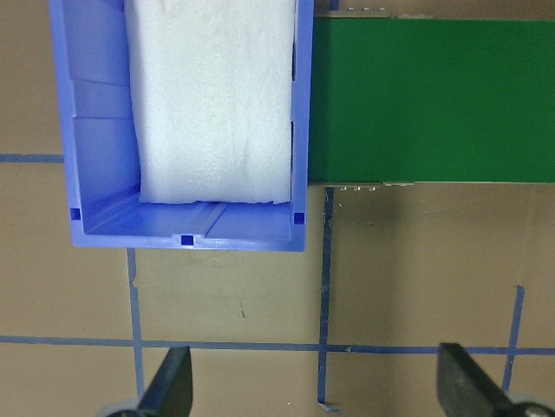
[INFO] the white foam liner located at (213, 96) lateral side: left
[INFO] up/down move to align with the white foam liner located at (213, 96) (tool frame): 14.5 cm up
